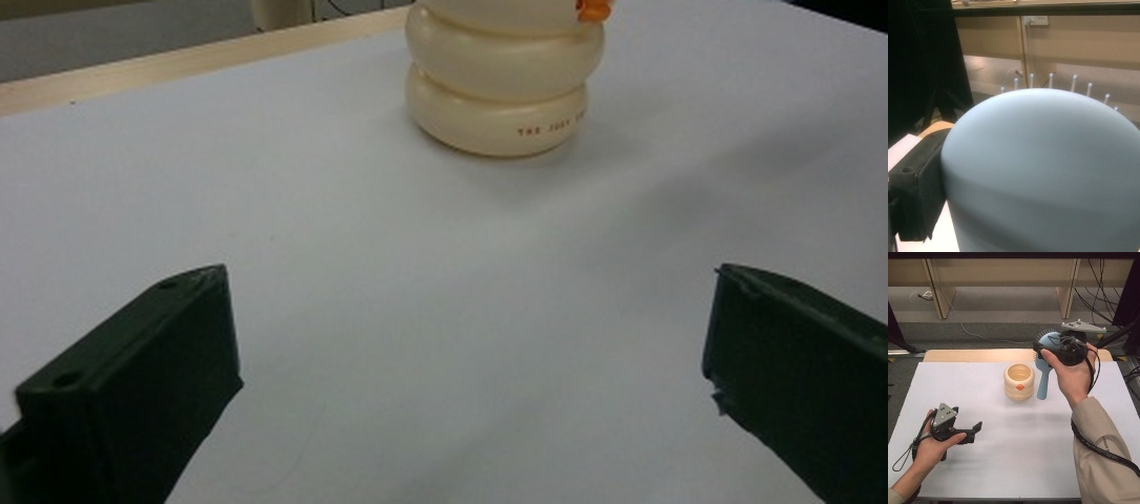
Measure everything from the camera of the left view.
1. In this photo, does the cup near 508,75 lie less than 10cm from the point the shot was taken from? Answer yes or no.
No
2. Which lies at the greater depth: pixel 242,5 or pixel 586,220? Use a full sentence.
Ranking pixel 242,5 and pixel 586,220 by depth, the farther comes out as pixel 242,5.
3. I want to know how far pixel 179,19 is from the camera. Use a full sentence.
In this image, the depth of pixel 179,19 is roughly 201.1cm.
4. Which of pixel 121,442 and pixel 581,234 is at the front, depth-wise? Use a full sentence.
When pixel 121,442 and pixel 581,234 are compared by distance to the camera, the closer is pixel 121,442.
